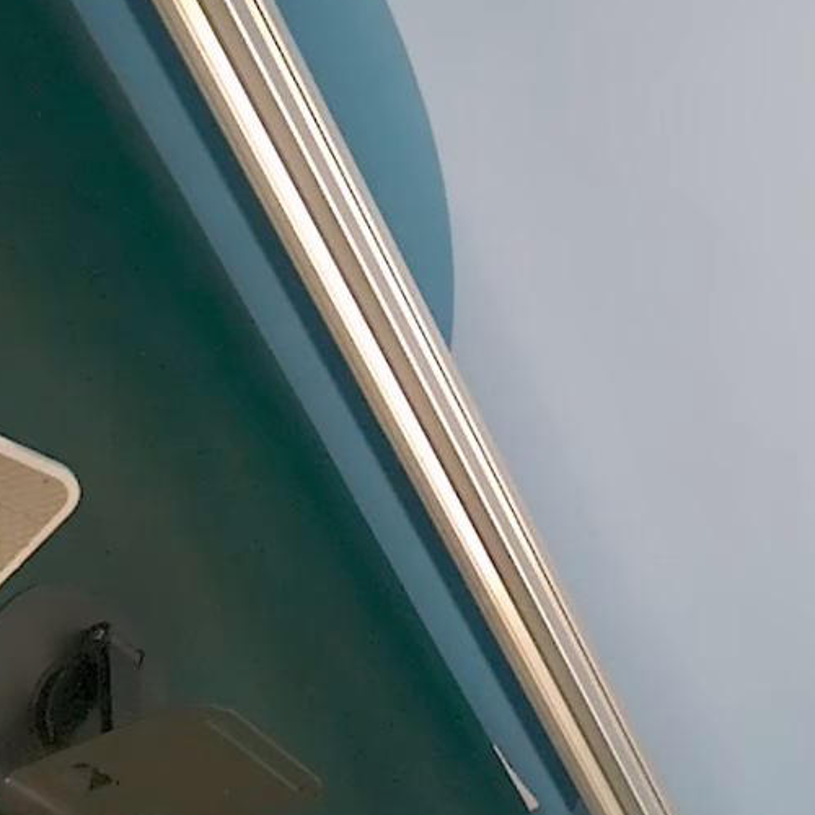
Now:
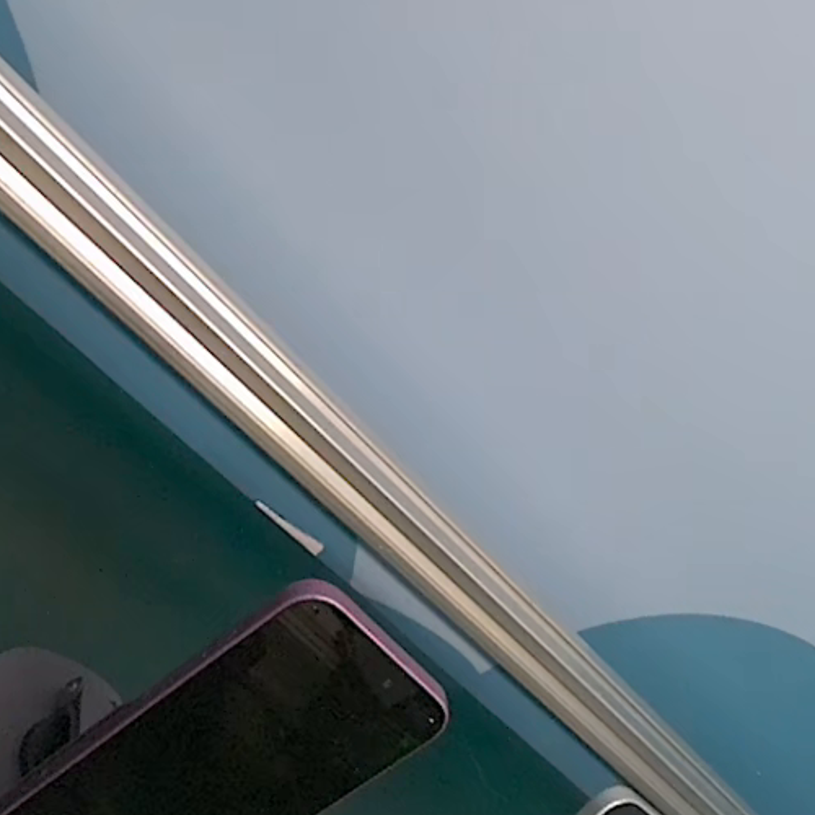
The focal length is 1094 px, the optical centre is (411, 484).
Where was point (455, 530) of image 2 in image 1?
out of view
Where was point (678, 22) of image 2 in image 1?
out of view
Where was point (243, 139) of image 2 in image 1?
[608, 449]
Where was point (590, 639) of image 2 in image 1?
out of view
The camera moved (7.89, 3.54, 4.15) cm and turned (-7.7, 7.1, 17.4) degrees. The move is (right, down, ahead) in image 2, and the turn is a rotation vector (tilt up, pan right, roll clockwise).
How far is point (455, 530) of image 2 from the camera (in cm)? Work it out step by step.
In image 1: out of view, so can't triangulate
Estimated depth ≈ 54.2 cm
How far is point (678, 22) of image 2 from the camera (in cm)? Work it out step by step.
In image 1: out of view, so can't triangulate
Estimated depth ≈ 40.7 cm
